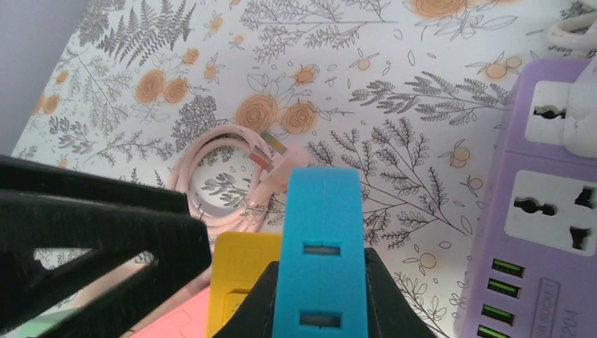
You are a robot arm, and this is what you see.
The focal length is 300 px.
In this image, the depth of point <72, 71> is roughly 393 mm.
Point <550, 87> appears at a camera distance of 153 mm.
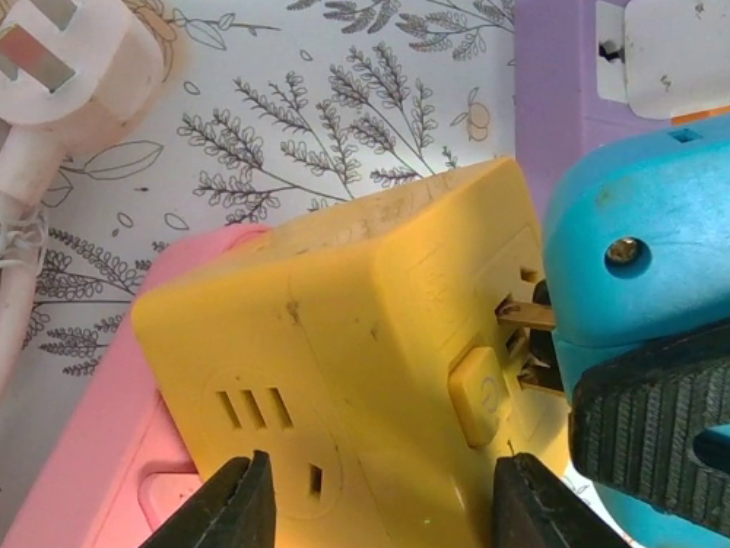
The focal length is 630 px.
In this image, the depth of point <600, 41> is roughly 212 mm.
Point <573, 41> appears at a camera distance of 210 mm.
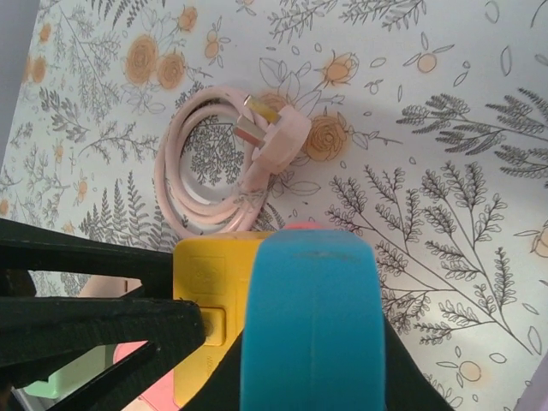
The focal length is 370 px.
In this image, the depth of point <145, 279> is roughly 141 mm.
Point <18, 44> appears at a camera distance of 445 mm.
